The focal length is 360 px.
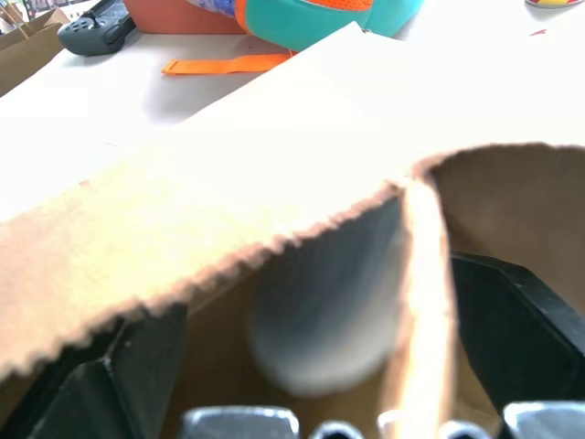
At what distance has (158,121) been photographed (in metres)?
0.354

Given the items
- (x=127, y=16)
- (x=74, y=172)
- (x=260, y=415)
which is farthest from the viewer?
(x=127, y=16)

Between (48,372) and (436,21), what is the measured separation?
403 millimetres

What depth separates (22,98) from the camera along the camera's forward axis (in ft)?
1.554

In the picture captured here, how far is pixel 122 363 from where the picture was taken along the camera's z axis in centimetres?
6.1

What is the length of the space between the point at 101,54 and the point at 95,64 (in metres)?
0.023

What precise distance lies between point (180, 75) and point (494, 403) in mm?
410

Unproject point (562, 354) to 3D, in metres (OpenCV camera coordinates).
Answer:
(0.044, 0.021, 0.057)

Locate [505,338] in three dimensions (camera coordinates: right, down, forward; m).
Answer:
(0.042, 0.023, 0.069)

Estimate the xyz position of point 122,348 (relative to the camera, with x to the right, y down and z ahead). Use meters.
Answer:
(-0.028, 0.022, 0.061)

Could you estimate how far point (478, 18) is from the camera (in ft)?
1.086

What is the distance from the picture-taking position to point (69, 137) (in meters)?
0.380

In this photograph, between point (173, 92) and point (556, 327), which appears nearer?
point (556, 327)

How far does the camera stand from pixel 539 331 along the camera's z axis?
0.197ft

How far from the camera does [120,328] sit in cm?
6.4

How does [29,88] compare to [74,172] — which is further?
[29,88]

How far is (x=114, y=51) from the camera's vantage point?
1.565 ft

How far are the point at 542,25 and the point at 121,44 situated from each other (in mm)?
481

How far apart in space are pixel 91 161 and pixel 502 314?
0.365 meters

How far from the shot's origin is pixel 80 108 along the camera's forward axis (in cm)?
41.5

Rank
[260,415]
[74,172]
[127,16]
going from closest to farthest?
1. [260,415]
2. [74,172]
3. [127,16]

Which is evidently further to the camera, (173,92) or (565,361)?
(173,92)

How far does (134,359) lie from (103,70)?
49.3 cm
